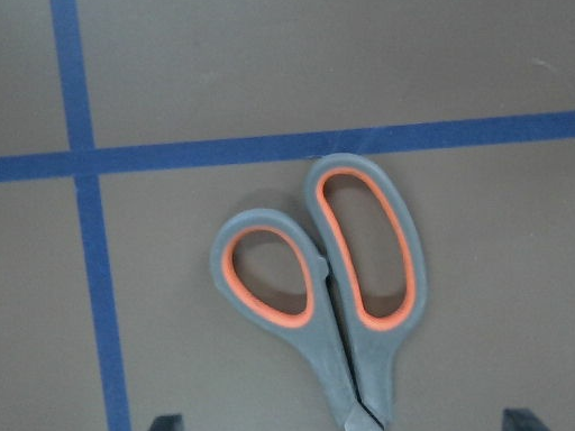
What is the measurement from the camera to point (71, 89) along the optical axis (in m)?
0.205

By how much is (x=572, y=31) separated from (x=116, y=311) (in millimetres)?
205

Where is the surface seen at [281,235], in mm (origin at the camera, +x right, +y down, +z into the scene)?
(-2, 8, 202)

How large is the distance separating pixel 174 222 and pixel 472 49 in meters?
0.130

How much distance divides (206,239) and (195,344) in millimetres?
44

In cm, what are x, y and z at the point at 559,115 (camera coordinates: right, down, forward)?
(10.1, -3.7, 19.3)

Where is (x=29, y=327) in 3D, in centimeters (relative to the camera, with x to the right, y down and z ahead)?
(-10.6, 4.6, 21.6)

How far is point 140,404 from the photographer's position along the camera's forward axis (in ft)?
0.711

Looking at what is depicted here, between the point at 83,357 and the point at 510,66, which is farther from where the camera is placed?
the point at 83,357

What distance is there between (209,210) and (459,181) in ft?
0.319

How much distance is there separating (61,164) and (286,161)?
0.292 ft

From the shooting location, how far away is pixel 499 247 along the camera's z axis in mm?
199

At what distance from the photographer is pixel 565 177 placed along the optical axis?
0.195m

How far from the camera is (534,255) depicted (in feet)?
0.651

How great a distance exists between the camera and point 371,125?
198 millimetres

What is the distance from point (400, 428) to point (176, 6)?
188mm

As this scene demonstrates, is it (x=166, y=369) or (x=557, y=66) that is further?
(x=166, y=369)

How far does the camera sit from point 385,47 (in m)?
0.195

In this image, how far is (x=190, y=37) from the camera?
0.657 ft

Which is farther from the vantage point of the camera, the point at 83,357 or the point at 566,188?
the point at 83,357

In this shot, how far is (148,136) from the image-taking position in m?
0.205
